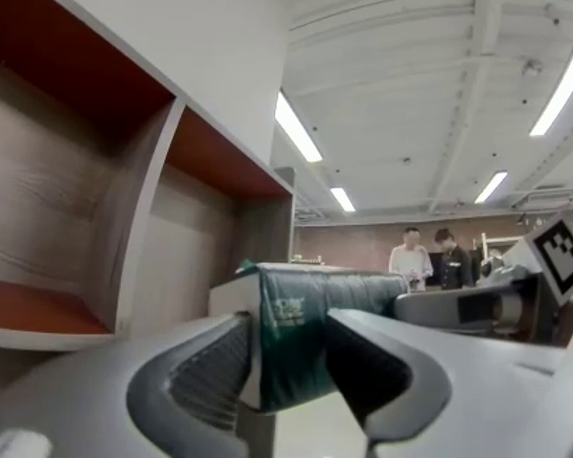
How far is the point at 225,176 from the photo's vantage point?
0.325 metres

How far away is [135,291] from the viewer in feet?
0.805

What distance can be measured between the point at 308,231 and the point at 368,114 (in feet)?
11.024

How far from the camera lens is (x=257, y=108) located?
522 millimetres

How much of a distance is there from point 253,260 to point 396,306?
0.912 ft

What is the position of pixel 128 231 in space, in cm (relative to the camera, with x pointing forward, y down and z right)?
(13.4, 0.3, -11.6)

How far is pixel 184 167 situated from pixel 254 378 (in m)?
0.309

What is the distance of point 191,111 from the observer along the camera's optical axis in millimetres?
181

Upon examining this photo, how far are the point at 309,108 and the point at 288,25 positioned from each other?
4.699 ft

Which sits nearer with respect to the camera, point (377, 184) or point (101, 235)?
point (101, 235)

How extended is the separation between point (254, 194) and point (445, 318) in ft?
1.120

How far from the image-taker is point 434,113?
1.862 meters

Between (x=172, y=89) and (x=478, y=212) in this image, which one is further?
(x=478, y=212)

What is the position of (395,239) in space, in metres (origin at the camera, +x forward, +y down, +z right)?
(4.414, 0.262, 2.412)

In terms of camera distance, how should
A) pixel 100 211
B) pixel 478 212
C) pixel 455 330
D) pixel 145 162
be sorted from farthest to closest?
pixel 478 212 → pixel 100 211 → pixel 145 162 → pixel 455 330

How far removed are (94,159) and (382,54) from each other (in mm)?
2078

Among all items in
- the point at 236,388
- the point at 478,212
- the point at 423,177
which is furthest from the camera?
the point at 478,212

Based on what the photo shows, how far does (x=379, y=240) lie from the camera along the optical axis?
14.942ft

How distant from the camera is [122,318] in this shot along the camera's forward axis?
12.3cm

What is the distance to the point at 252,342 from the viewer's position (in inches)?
3.81

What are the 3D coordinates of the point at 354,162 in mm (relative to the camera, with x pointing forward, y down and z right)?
(3048, -1012, 1048)

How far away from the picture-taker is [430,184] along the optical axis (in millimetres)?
3345
